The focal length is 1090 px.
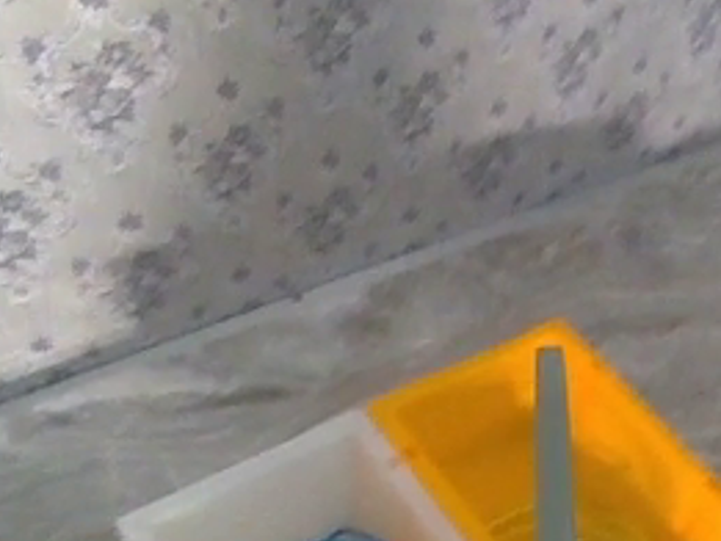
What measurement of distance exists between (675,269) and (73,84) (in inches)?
15.23

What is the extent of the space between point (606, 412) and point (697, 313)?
0.561ft

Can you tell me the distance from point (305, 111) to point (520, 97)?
0.153m

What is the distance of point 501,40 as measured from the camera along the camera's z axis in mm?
646

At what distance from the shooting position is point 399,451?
19.68 inches

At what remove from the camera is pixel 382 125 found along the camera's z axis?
64.1 centimetres

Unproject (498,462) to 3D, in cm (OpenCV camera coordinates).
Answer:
(7.5, 10.4, 58.4)

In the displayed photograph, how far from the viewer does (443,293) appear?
679 mm

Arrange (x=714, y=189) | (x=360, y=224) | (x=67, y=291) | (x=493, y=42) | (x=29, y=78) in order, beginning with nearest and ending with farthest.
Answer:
(x=29, y=78) < (x=67, y=291) < (x=493, y=42) < (x=360, y=224) < (x=714, y=189)

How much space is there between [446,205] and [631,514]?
25.4 centimetres

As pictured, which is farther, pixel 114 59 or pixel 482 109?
pixel 482 109

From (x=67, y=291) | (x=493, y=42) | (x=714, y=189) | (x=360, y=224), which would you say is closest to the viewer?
(x=67, y=291)

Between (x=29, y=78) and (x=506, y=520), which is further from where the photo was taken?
(x=506, y=520)

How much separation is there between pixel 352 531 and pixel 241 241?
7.81 inches

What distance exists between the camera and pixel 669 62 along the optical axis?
2.431 ft

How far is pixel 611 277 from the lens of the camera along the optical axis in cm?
69.8

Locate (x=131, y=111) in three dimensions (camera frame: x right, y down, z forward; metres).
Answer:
(-0.105, -0.073, 0.552)

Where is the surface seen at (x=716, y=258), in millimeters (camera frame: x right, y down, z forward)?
(241, -10, 717)

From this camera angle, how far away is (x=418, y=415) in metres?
0.527

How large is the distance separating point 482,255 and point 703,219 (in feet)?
0.544

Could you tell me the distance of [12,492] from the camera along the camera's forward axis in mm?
571

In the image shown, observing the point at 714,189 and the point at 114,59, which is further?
the point at 714,189

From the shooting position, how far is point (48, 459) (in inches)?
23.04
